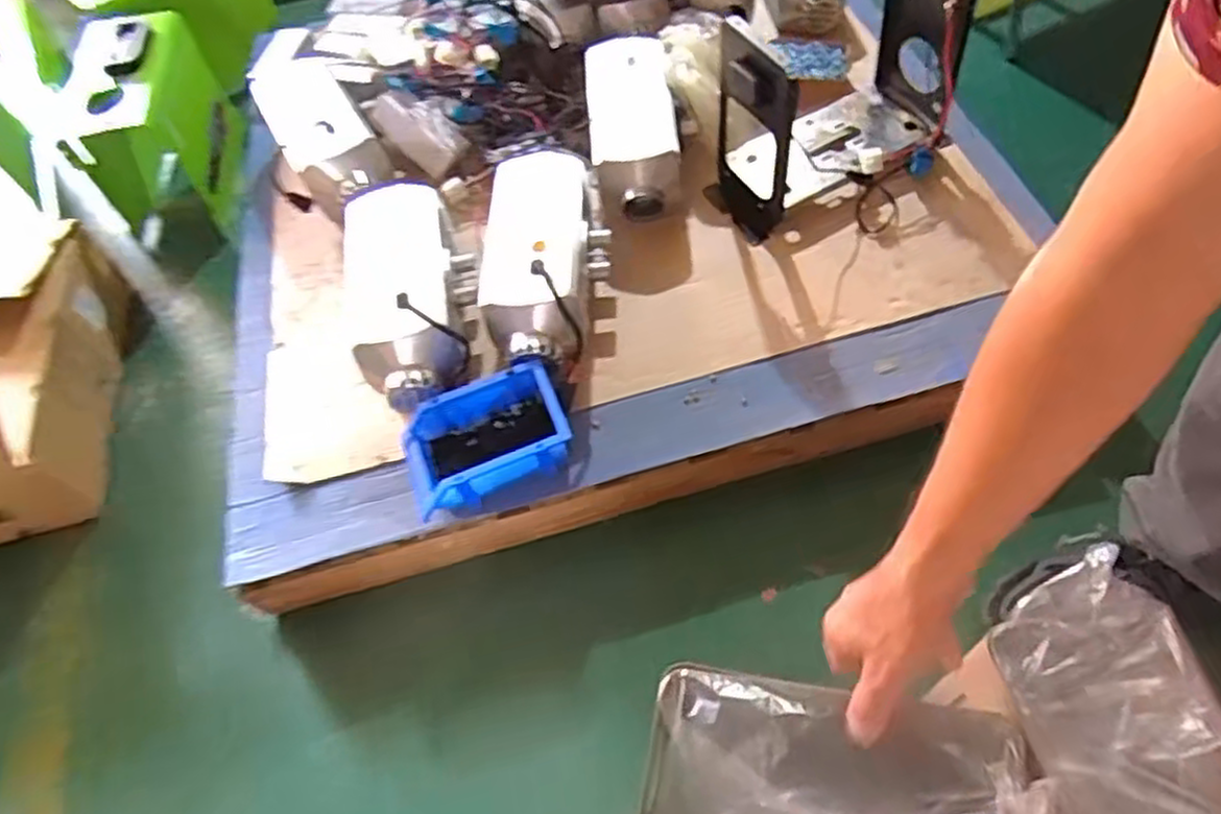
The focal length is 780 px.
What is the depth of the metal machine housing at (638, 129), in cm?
114.2
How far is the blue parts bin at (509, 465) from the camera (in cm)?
88.2
